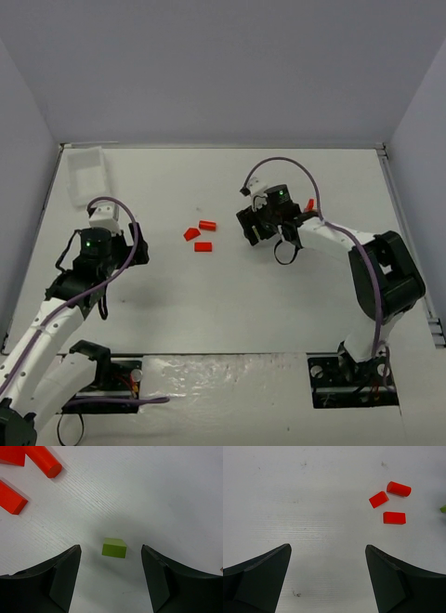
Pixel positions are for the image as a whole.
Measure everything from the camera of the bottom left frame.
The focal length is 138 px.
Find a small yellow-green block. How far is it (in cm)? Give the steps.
Location: (114, 548)
Endpoints: (102, 546), (126, 549)
Apparent span = sqrt((126 - 102)**2 + (549 - 546)**2) = 24 px
Actual span ~ 2.5 cm
Depth = focal length * actual span / apparent span = 138 * 2.5 / 24 = 14.4 cm
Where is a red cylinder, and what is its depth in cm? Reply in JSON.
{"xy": [44, 460], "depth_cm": 16.2}
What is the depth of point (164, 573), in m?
0.085
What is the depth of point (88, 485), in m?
0.187
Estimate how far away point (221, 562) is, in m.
0.197
